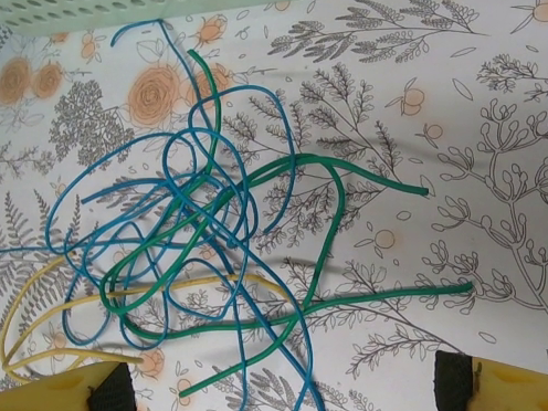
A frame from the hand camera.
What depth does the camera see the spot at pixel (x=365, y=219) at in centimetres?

About 20.4 cm.

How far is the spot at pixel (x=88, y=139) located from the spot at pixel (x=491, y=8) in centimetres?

About 25.0 cm.

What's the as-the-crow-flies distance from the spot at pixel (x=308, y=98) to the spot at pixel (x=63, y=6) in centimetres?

About 17.6 cm.

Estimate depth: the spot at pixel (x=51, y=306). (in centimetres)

About 27.9 cm.

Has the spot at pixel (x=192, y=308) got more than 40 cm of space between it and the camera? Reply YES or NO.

NO.

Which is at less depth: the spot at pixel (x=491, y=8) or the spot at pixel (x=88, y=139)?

The spot at pixel (x=491, y=8).

